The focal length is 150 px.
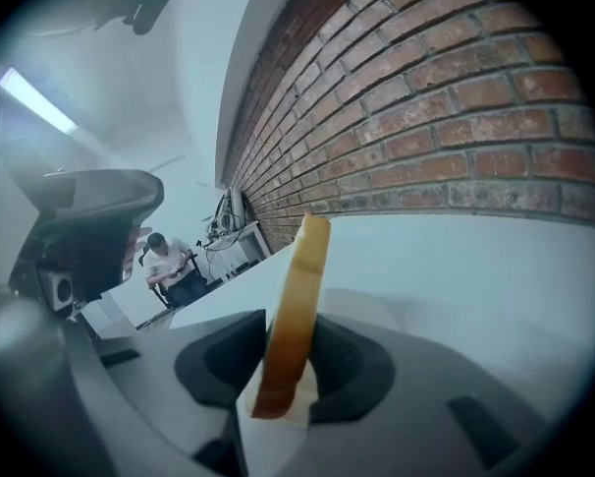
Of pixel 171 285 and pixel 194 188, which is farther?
pixel 194 188

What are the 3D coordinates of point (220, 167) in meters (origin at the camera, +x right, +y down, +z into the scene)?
(-0.778, -0.727, 1.326)

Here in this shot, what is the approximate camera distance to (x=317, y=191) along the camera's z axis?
55.6 centimetres

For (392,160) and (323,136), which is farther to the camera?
(323,136)

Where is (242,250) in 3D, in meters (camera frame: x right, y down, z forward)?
(-0.850, 0.180, 2.183)

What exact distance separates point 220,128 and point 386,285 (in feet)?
3.438

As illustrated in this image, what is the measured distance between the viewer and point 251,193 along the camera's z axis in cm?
117.1

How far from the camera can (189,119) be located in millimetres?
1176

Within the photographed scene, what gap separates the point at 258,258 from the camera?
2219 mm

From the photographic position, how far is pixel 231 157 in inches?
45.68

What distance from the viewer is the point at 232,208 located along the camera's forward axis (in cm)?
121.7

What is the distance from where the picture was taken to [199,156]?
167.6 centimetres

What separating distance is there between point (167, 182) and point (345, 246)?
244.9 cm

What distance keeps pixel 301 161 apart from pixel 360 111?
292mm

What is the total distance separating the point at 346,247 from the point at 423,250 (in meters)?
0.149

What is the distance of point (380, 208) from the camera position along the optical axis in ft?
1.254

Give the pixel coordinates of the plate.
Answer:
(376, 311)

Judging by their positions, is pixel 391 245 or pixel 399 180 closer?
pixel 391 245

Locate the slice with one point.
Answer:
(296, 315)
